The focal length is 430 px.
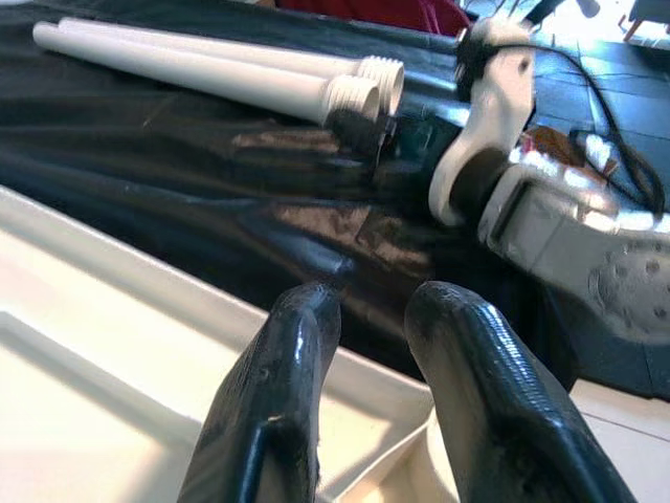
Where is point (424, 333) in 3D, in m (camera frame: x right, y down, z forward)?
(0.019, 0.018, 0.091)

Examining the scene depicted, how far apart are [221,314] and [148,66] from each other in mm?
321

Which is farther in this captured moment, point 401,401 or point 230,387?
point 401,401

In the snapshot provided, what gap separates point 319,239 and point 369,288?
41mm

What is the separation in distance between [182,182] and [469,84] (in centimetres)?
19.1

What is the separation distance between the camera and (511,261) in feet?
0.777

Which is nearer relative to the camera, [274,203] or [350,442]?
[350,442]

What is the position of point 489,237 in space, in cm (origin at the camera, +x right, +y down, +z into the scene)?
(8.6, -0.7, 24.0)

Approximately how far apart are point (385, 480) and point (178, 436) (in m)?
0.082

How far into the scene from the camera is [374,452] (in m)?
0.173

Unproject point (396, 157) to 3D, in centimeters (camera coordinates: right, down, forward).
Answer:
(4.0, -6.1, 28.5)

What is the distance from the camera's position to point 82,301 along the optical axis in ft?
0.688

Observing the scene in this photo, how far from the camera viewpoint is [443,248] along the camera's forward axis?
0.813 feet

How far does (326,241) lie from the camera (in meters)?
0.244

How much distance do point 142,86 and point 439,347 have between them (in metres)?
0.416

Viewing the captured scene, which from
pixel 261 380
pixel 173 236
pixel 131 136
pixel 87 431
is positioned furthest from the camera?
pixel 131 136

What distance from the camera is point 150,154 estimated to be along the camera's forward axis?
309mm

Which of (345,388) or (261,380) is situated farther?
(345,388)

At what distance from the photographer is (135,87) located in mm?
399

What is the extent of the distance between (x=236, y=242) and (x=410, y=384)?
123 mm

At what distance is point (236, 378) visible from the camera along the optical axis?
0.222ft

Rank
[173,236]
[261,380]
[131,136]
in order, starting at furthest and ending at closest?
[131,136]
[173,236]
[261,380]

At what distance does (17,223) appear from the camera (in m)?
0.239
